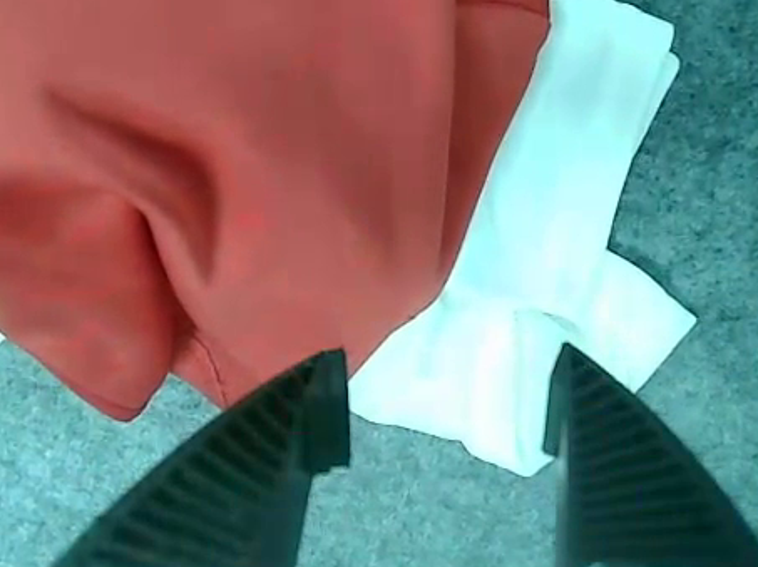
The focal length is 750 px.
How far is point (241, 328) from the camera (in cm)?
16.6
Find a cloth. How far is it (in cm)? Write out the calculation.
Pixel: (537, 283)
Opposite edges: (470, 451), (677, 61)
Size in the image = √((677 - 470)² + (451 - 61)²) = 442 px
True size ≈ 12.3 cm
Depth = focal length · true size / size in the image = 750 · 12.3 / 442 = 20.9 cm
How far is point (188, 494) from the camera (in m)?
0.10
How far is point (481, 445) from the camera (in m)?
0.22
